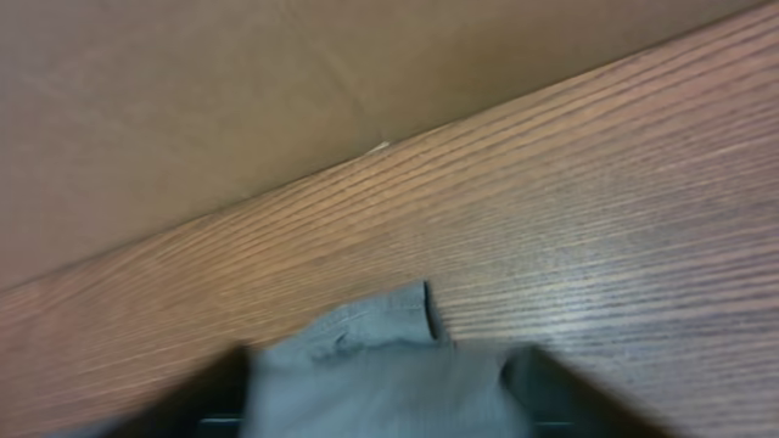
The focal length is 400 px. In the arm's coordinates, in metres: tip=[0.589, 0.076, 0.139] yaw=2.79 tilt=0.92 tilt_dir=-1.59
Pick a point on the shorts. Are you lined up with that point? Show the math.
Shorts: pixel (379, 353)
Going straight down, the gripper lands at: (491, 380)
Gap right in the image ≈ -0.069 m
Gap up in the image ≈ 0.016 m
Image right, in the arm's axes = (cos(yaw), sin(yaw)) = (cos(2.79), sin(2.79)) = (-0.939, 0.344)
Image up, in the arm's axes = (-sin(yaw), cos(yaw)) = (-0.344, -0.939)
Move = gap right · image right + gap up · image up = -0.069 · (-0.939, 0.344) + 0.016 · (-0.344, -0.939) = (0.059, -0.039) m
Goal = tip + move = (0.589, 0.076) + (0.059, -0.039) = (0.648, 0.037) m
Length of the move = √(0.059² + (-0.039)²) = 0.071 m
Lined up (within 0.02 m)? 0.071 ≥ 0.02, so no
